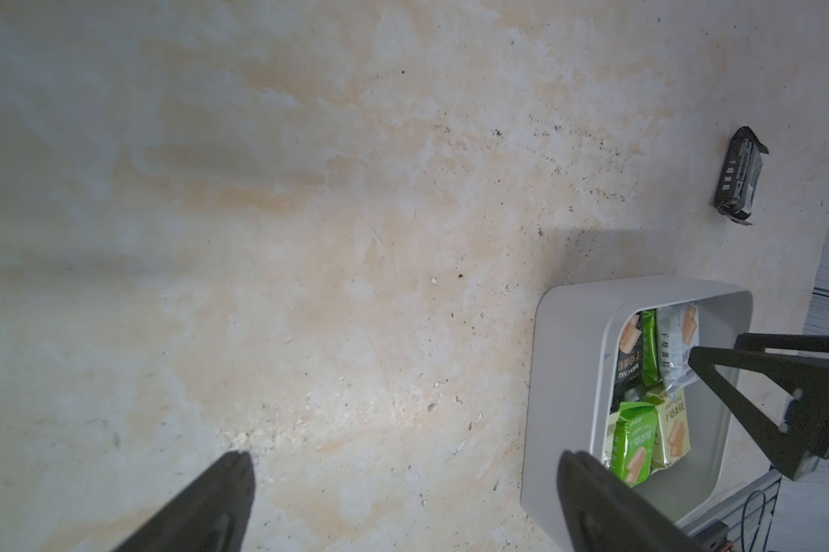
(1) how should u move the fingers to reach the black packet at 744,152 (side, height, depth)
Solution: That's 33.7 centimetres right, 3.5 centimetres up and 26.2 centimetres forward.
(2) Along the direction of approach, how far does the white packet at 678,319 lie ahead of the tips?
Solution: Estimated 16.6 centimetres.
(3) Where does the white packet at 678,319 sit laterally compared with the fingertips?
Solution: Best guess: 24.3 centimetres right.
